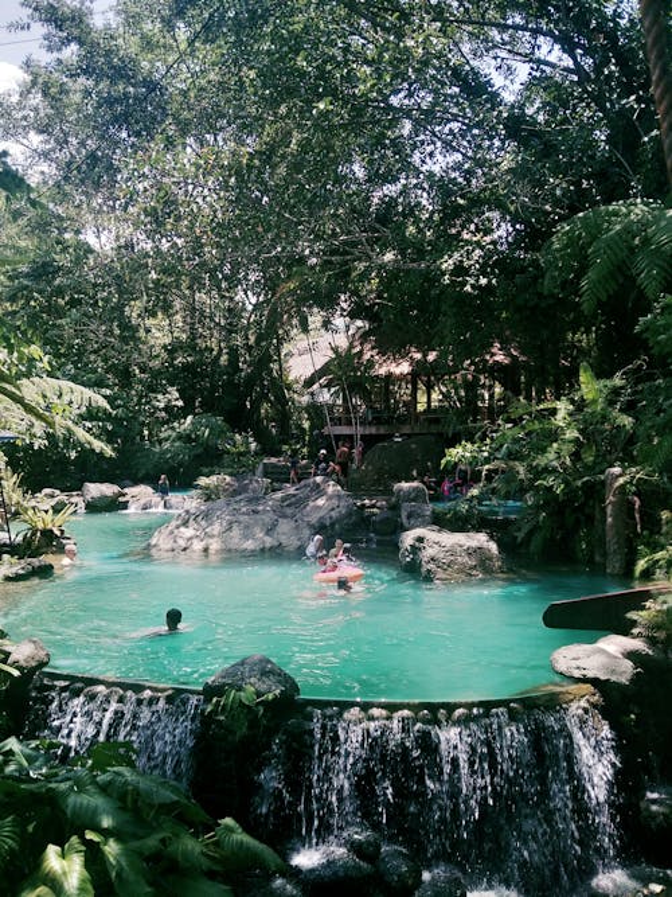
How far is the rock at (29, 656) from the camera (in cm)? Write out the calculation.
Endpoints: (7, 656), (50, 656)
Real size ≈ 35.5 cm
Size in pixels = 50 − 7 = 43 px
Focal length ≈ 800 px
Distance from the camera = focal length × real size ÷ size in pixels = 800 × 35.5 ÷ 43 = 660.5 cm
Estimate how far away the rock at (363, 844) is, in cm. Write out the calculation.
Endpoints: (344, 845), (382, 846)
Real size ≈ 25.6 cm
Size in pixels = √((382 − 344)² + (846 − 845)²) = 38 px
Distance from the camera = focal length × real size ÷ size in pixels = 800 × 25.6 ÷ 38 = 538.9 cm
